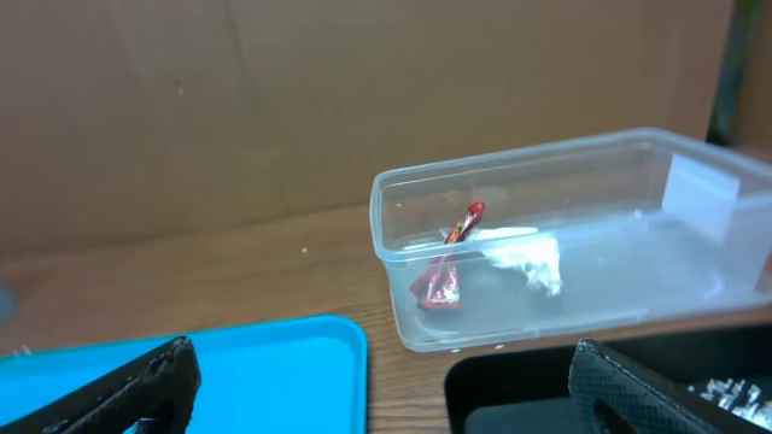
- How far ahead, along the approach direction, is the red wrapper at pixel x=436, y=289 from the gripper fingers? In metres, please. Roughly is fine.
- 0.18 metres.
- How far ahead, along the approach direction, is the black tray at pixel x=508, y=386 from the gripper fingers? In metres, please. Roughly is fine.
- 0.13 metres.
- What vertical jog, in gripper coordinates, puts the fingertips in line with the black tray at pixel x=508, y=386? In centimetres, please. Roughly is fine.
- 15 centimetres down.
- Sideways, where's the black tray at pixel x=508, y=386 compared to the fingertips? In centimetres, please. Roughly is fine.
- 9 centimetres to the right.
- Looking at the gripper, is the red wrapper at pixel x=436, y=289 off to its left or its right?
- Right.
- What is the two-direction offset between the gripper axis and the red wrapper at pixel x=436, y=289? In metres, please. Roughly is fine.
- 0.04 metres to the right / 0.11 metres down.
